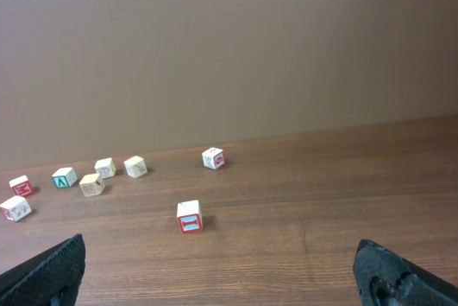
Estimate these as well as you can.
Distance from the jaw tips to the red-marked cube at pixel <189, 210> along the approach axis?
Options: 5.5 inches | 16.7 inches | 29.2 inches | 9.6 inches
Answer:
9.6 inches
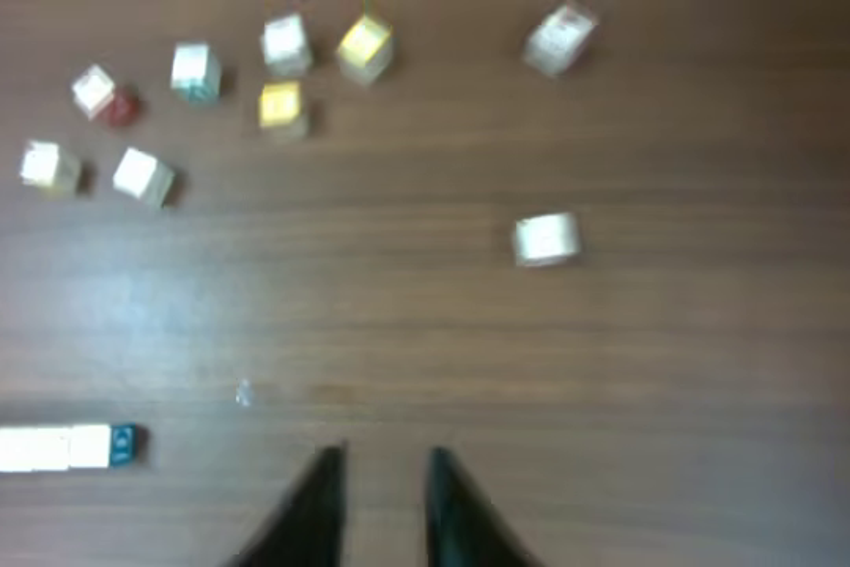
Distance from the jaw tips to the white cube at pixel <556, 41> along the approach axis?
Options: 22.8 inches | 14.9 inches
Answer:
14.9 inches
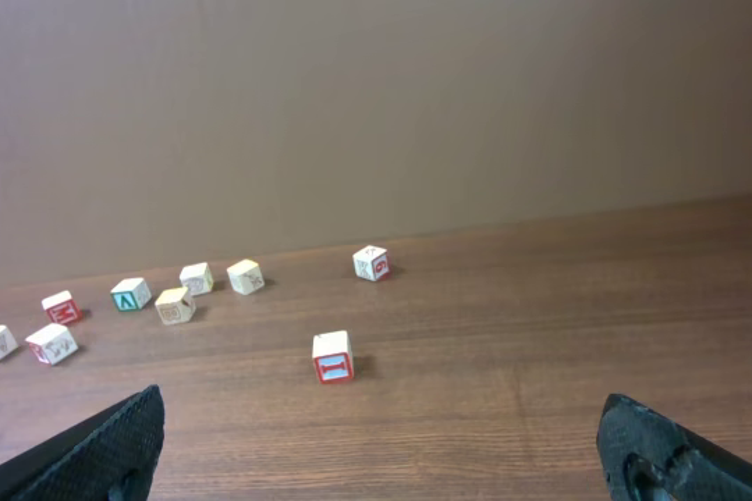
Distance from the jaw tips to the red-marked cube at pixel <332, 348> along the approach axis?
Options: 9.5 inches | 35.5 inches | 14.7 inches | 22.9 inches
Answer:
9.5 inches
